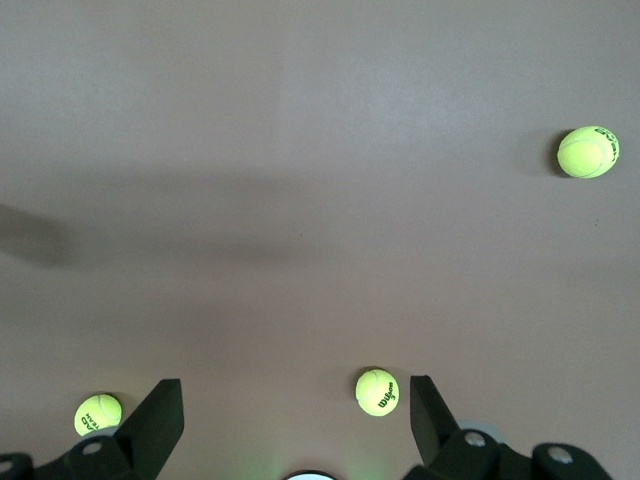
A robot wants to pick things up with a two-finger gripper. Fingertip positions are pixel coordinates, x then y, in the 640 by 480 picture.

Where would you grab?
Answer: [[576, 185], [592, 119]]

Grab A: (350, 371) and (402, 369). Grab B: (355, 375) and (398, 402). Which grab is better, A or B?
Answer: B

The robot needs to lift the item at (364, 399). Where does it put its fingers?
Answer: [[349, 392], [404, 385]]

